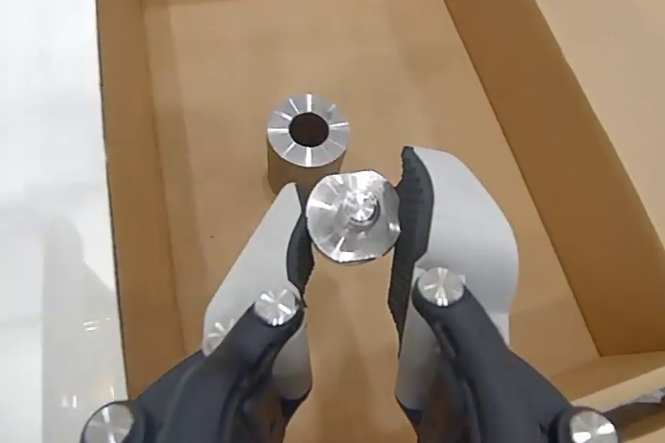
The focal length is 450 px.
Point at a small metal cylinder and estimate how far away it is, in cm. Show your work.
Location: (307, 128)
Edge pixels: (267, 144), (347, 144)
Apparent span = 347 − 267 = 80 px
Real span ≈ 3.5 cm
Distance from the camera = focal length × real span ÷ apparent span = 450 × 3.5 ÷ 80 = 19.7 cm
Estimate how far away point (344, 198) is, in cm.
11.9
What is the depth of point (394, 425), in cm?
20.5
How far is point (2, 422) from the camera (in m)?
0.185
